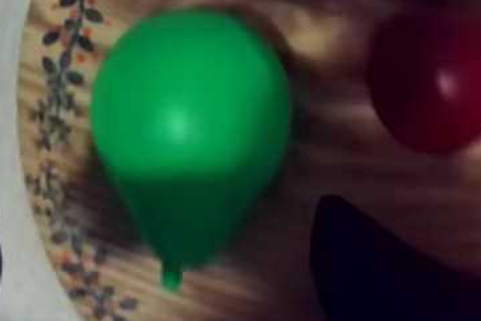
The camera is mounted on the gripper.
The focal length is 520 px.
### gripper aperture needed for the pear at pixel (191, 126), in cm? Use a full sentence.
Measured across, the pear at pixel (191, 126) comes to 5.8 centimetres.

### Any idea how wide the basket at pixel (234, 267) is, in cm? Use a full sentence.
I don't see any basket in this image.

